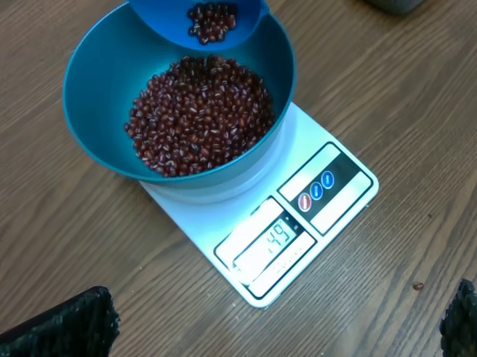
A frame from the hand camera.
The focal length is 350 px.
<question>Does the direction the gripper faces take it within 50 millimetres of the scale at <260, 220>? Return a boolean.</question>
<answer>false</answer>
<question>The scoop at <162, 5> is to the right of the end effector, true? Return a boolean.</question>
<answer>false</answer>
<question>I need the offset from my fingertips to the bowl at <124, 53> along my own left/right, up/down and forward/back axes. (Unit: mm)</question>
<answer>137 millimetres left, 42 millimetres up, 239 millimetres forward</answer>
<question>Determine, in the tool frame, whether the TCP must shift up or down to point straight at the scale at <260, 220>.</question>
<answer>down</answer>
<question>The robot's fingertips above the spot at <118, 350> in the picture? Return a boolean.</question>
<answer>true</answer>
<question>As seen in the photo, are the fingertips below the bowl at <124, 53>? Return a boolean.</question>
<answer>true</answer>
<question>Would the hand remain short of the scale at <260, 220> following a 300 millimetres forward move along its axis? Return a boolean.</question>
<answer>false</answer>
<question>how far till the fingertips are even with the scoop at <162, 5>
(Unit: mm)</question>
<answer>240 millimetres</answer>
